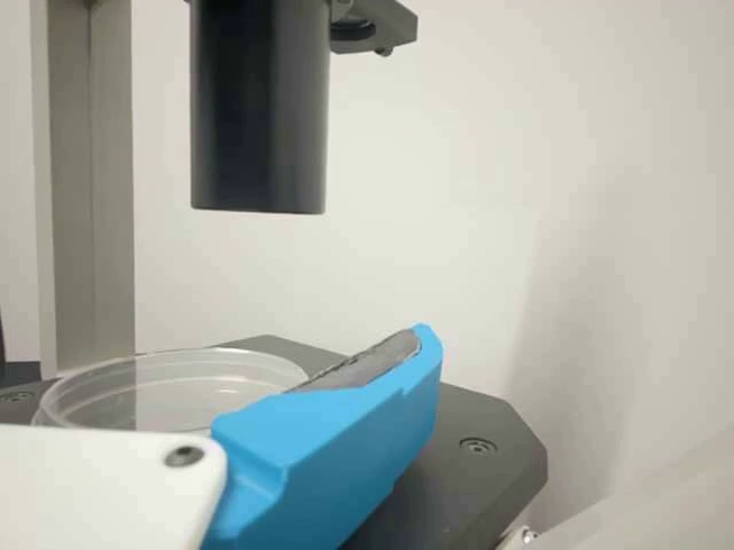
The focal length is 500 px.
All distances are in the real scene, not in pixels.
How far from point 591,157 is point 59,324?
263 millimetres

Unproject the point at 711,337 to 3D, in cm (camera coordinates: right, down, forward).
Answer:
(15.8, 2.9, 23.2)

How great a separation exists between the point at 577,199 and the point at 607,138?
31 mm

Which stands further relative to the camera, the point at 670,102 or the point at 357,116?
the point at 357,116

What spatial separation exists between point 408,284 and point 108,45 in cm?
20.4

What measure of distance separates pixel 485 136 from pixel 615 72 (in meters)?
0.065

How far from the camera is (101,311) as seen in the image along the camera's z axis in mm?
251

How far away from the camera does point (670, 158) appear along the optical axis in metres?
0.231

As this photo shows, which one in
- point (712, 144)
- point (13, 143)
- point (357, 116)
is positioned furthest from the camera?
point (13, 143)

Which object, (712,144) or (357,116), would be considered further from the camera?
(357,116)

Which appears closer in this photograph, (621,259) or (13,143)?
(621,259)

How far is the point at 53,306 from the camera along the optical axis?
0.800 ft

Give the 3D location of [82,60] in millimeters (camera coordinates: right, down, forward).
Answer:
(-133, -100, 235)

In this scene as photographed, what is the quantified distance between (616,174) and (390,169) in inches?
4.95

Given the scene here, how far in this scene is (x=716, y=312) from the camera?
0.754 ft

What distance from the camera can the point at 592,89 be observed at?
24.1 centimetres

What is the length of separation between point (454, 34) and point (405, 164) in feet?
0.241

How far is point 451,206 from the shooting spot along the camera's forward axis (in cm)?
28.7

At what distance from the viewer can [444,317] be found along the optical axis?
304mm

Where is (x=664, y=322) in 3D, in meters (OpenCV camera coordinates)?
(0.143, 0.024, 0.243)

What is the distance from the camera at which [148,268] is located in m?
0.492

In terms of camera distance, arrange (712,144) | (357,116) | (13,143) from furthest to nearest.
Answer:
(13,143) → (357,116) → (712,144)

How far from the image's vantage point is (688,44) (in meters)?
0.219
